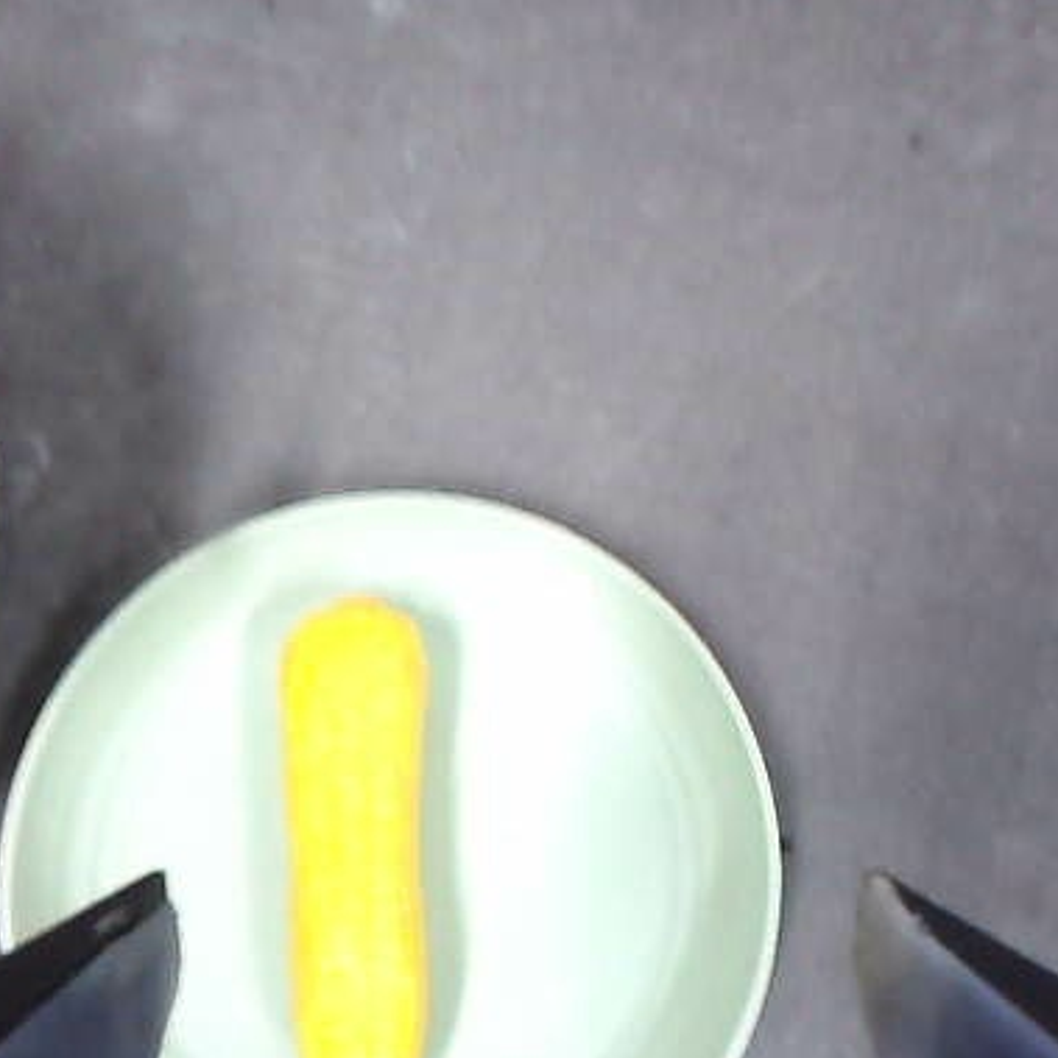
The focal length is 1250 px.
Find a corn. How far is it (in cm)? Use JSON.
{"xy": [353, 662], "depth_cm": 32.6}
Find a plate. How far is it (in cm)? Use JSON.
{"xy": [595, 830], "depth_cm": 35.1}
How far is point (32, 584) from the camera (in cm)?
37.1
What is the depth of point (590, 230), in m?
0.418
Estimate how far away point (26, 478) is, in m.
0.381
